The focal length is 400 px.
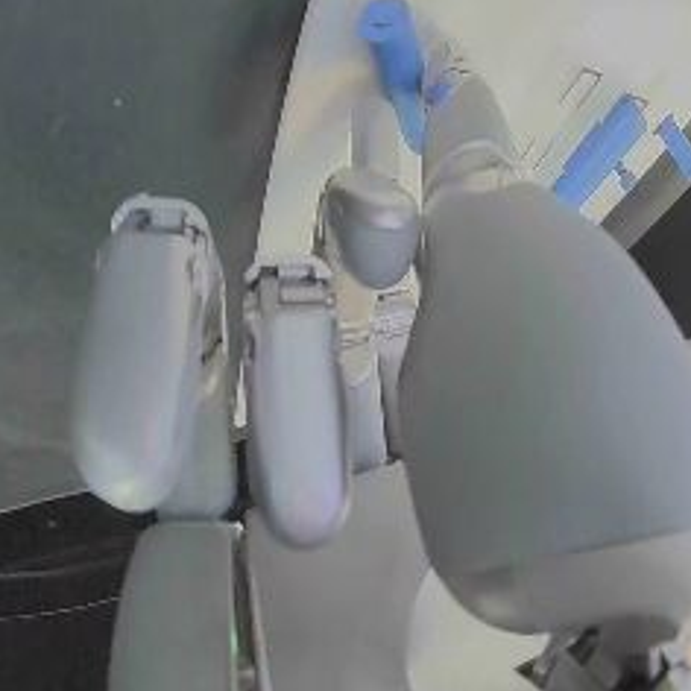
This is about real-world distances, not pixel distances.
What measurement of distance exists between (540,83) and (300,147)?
0.347ft

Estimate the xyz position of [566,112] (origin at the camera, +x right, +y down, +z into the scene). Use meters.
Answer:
(0.098, -0.082, 0.145)

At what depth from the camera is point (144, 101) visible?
9.4 centimetres

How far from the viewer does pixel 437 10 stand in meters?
0.098

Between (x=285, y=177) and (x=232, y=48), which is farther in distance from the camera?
(x=285, y=177)

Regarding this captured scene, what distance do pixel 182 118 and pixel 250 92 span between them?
2.1 cm

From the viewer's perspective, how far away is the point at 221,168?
12.5cm

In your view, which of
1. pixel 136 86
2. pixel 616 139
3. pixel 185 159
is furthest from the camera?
pixel 616 139

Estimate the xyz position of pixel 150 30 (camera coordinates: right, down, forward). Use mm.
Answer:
(-51, -56, 79)

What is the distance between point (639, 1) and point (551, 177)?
0.088 meters

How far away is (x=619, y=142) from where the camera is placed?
15.2 cm

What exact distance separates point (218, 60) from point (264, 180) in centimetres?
4.6

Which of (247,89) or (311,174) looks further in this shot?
(311,174)

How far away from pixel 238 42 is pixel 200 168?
0.128 ft

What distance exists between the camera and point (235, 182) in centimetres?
13.3

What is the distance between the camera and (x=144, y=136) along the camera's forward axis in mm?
103

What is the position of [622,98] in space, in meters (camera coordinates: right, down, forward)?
(0.132, -0.093, 0.141)

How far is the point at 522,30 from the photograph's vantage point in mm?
113

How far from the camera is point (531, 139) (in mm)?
154

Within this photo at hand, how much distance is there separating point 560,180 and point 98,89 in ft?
0.675

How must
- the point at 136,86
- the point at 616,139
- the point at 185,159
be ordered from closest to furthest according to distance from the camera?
the point at 136,86
the point at 185,159
the point at 616,139

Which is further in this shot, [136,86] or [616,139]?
[616,139]

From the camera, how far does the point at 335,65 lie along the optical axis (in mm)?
105
